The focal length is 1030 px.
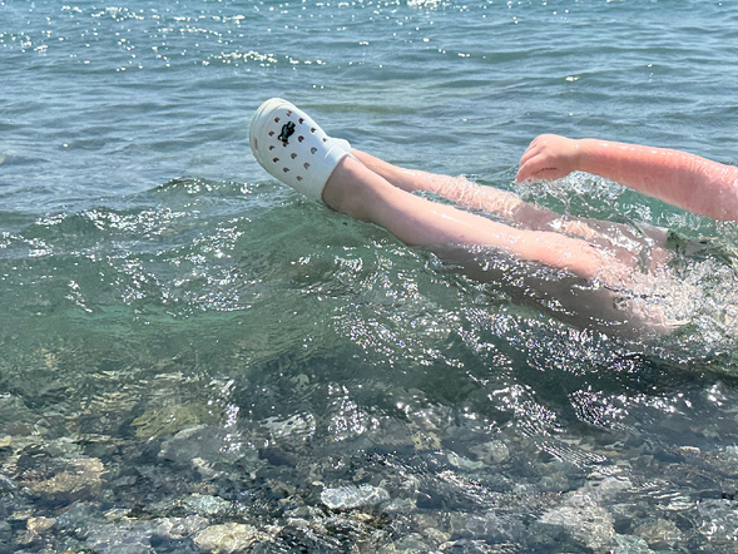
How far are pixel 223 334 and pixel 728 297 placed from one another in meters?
1.51

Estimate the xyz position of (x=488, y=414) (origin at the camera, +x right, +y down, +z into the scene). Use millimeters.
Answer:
(303, 346, 2603)

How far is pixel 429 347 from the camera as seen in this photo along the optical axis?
9.68 ft

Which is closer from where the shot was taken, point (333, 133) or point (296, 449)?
point (296, 449)

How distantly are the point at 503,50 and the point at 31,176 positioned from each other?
517cm

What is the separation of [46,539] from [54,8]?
35.2 feet

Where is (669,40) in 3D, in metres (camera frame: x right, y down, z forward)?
(2.82, -2.22, 9.36)

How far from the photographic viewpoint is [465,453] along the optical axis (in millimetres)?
2419

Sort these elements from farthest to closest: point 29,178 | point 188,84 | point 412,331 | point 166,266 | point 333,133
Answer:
1. point 188,84
2. point 333,133
3. point 29,178
4. point 166,266
5. point 412,331

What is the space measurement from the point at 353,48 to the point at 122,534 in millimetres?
7704

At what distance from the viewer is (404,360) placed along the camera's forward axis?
9.48 ft

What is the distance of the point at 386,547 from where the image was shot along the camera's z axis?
2069 millimetres

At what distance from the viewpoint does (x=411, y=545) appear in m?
2.07

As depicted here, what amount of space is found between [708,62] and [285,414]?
6535mm

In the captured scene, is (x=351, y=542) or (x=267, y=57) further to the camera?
(x=267, y=57)

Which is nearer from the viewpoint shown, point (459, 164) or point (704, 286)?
point (704, 286)

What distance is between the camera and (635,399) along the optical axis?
263 centimetres

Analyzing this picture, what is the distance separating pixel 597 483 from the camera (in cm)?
225

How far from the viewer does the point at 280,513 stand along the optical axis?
86.6 inches

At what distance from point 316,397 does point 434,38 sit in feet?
25.2

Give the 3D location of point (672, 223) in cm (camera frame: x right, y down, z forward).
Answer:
(122, -21, 404)

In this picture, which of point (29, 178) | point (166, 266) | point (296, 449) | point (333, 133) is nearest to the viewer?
point (296, 449)

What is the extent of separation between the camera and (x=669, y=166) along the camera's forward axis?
3.36 meters
